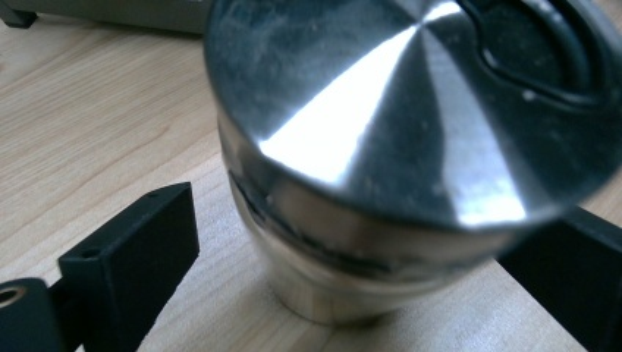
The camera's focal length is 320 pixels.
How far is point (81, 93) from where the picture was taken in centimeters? 22.4 centimeters
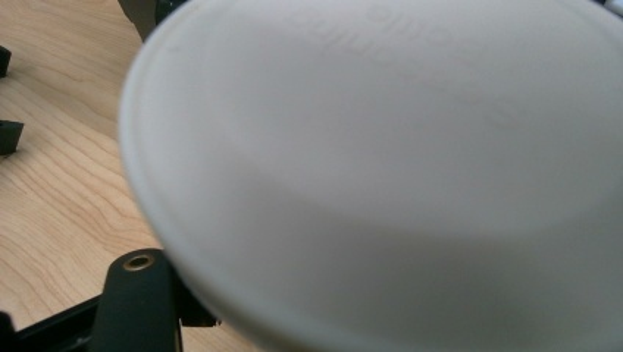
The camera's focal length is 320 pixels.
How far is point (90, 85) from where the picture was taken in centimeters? 20.8 centimeters
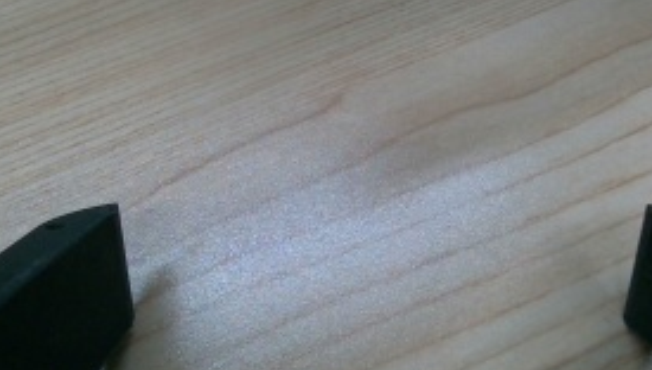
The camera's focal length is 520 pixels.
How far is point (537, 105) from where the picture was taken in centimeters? 17.7 centimeters
